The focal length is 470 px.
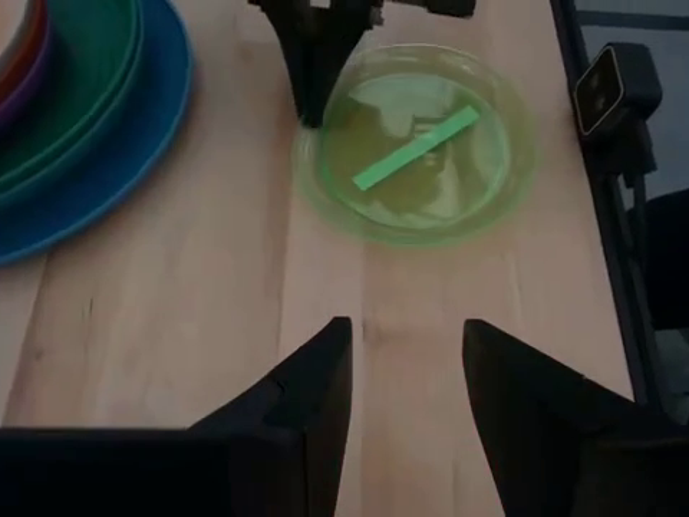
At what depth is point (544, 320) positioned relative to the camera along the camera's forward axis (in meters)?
0.27

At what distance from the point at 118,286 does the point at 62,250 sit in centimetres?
4.2

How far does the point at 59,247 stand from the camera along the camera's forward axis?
0.930 feet

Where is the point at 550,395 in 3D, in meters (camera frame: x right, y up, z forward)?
(0.030, -0.020, 0.066)

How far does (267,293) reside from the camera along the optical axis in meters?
0.27

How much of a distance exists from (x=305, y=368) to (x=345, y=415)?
2.3 centimetres

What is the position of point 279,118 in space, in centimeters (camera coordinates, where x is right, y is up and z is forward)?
(-4.5, 9.7, 32.5)

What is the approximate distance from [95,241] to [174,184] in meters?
0.06

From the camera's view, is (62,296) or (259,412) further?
(62,296)

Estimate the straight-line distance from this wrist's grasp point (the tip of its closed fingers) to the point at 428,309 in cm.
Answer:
16.7

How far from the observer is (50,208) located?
269mm

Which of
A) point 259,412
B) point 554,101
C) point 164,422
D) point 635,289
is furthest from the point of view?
point 554,101

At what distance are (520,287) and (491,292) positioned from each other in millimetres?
19

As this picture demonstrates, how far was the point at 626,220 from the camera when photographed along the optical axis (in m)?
0.29

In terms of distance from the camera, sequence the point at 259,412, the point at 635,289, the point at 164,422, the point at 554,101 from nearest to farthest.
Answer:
the point at 259,412
the point at 164,422
the point at 635,289
the point at 554,101

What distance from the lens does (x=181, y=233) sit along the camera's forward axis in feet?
0.95

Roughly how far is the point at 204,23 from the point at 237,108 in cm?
8.7

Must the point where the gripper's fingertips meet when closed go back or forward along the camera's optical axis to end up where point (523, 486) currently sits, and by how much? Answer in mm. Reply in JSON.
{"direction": "back", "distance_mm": 34}

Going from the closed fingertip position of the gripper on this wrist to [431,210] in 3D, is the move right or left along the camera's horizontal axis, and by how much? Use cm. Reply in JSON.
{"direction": "right", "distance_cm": 3.9}

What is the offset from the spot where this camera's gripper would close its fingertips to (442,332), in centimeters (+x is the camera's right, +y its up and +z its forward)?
(4.0, -2.3, 15.8)

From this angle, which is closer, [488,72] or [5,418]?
[5,418]

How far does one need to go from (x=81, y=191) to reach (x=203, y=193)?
0.07 metres

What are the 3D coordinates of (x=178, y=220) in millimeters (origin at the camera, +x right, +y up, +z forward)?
(-101, 23, 293)

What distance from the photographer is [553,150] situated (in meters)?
0.32

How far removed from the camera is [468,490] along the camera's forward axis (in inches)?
9.17

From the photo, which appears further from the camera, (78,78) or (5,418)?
(78,78)

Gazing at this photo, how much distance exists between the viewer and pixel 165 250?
0.932ft
